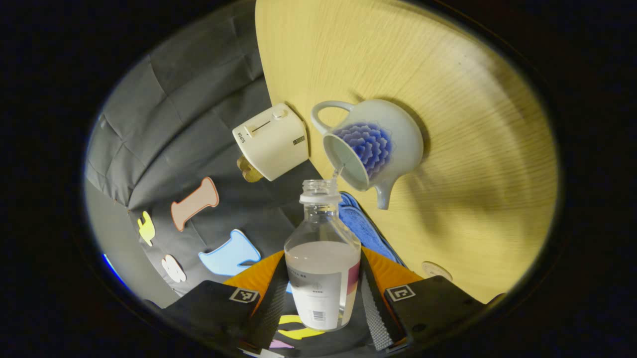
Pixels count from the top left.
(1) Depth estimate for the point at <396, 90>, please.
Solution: The depth is 11.1 cm.
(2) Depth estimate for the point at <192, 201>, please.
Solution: The depth is 54.0 cm.
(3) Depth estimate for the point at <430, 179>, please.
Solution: The depth is 14.9 cm.
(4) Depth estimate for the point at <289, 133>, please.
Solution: The depth is 34.2 cm.
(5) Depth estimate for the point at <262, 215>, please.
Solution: The depth is 54.6 cm.
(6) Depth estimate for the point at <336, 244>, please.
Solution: The depth is 10.3 cm.
